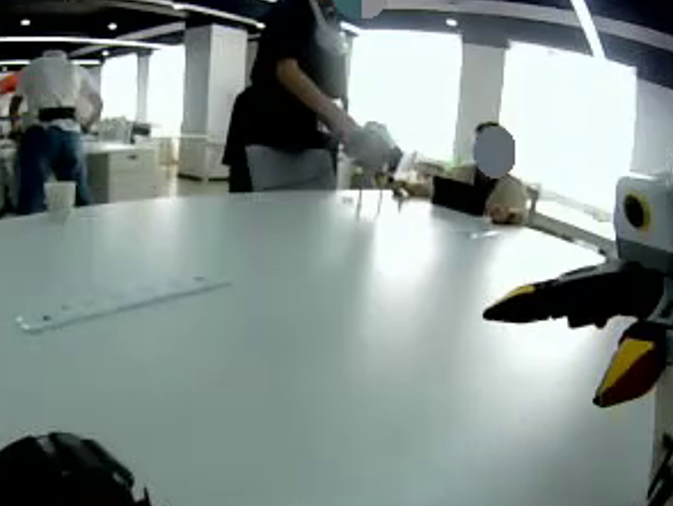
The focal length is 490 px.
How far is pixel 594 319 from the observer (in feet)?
1.095

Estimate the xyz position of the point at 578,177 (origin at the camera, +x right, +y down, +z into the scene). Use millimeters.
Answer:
(2786, -962, 4974)

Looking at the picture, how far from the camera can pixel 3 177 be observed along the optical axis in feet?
8.819

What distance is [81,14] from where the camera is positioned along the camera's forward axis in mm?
5684

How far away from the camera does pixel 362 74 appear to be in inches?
249.17

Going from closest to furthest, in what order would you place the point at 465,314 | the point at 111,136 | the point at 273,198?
the point at 465,314 → the point at 273,198 → the point at 111,136

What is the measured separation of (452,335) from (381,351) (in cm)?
13.4

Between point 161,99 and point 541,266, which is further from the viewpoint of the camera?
point 161,99

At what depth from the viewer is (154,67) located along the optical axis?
20.978 feet

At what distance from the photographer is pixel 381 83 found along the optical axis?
20.324ft

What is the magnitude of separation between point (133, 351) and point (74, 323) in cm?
9.8

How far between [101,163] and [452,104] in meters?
4.137

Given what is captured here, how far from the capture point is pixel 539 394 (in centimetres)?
50.7

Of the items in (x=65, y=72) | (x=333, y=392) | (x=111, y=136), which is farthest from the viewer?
(x=111, y=136)

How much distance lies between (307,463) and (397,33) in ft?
21.279

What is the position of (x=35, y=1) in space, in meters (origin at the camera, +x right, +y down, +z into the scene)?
(-3.487, -3.511, 4.710)

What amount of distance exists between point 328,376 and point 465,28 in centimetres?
602.9

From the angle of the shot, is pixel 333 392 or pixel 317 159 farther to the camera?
pixel 317 159

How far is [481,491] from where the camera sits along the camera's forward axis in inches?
12.99

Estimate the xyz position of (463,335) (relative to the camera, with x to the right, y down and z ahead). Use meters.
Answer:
(0.177, 0.104, 0.637)

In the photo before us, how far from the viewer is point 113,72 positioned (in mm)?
5959

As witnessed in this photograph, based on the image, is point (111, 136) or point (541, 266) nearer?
point (541, 266)

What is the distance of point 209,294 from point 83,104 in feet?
9.670
